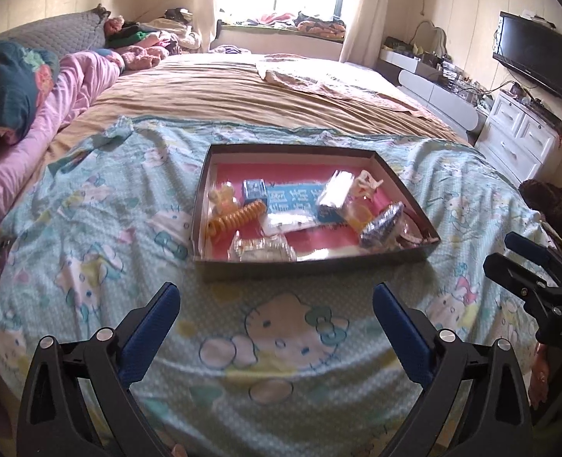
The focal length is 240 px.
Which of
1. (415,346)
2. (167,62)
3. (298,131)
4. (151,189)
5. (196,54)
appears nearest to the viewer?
(415,346)

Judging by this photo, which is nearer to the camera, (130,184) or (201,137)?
(130,184)

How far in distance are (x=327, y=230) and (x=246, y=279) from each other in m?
0.125

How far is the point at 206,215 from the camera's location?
0.294 meters

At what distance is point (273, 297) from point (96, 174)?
1.247 ft

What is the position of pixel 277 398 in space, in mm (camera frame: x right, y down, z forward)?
(-2, 143, 164)

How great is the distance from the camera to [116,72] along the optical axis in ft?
2.464

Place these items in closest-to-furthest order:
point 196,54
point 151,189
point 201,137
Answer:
point 151,189 < point 201,137 < point 196,54

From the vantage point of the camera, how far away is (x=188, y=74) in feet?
2.840

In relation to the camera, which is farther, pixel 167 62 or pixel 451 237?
pixel 167 62

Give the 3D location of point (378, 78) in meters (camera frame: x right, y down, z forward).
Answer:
(0.662, -0.998, 1.274)

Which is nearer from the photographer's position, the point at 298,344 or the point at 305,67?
the point at 298,344

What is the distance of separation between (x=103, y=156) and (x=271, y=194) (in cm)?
36.1

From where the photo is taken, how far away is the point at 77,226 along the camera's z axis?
0.246 m

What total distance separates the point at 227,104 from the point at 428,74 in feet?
6.949

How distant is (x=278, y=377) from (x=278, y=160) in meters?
0.327

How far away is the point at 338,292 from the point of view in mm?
245

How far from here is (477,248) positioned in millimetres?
312

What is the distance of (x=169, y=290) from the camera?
100mm

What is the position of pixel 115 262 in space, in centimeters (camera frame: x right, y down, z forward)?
(-18.9, 4.1, 22.4)

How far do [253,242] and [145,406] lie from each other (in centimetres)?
20.0

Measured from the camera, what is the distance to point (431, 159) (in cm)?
49.5

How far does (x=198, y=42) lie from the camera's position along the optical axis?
1647 millimetres
